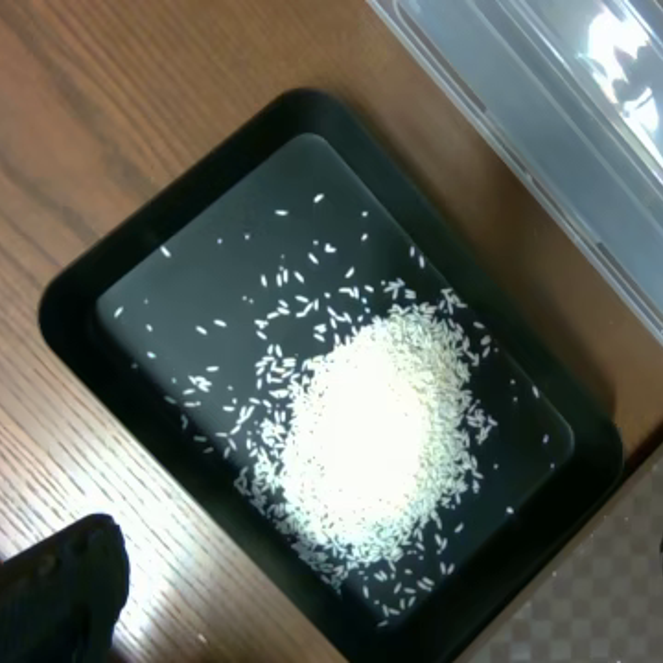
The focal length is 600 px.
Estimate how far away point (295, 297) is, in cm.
33.6
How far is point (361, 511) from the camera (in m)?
0.340
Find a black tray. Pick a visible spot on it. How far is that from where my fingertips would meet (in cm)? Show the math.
Where the fingertips would meet: pixel (385, 544), depth ≈ 9.5 cm
Black tray: pixel (168, 279), depth ≈ 32.6 cm
Forward = object depth - fingertip depth = 32.6 - 9.5 = 23.1 cm
Right of the fingertips ≈ -12.1 cm
Down from the fingertips ≈ -6.3 cm
Total distance = sqrt(forward^2 + right^2 + down^2) = sqrt(23.1^2 + (-12.1)^2 + (-6.3)^2) = 26.8 cm
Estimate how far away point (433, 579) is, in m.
0.346
